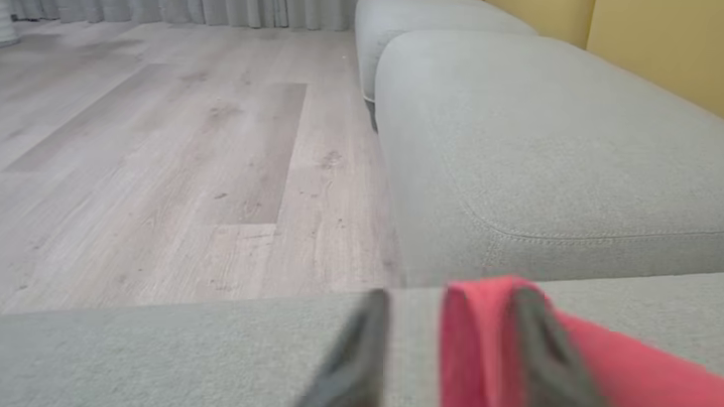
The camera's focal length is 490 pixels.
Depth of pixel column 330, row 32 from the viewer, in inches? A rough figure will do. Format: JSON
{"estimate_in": 134}

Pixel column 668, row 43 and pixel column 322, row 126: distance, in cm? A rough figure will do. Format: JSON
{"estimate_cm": 109}

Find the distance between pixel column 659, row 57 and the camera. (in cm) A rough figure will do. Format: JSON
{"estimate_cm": 107}

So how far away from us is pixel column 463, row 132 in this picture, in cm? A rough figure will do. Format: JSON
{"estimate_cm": 69}

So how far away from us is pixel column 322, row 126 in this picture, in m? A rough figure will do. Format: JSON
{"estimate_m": 1.76}

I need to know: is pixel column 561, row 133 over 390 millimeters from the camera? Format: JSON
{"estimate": true}

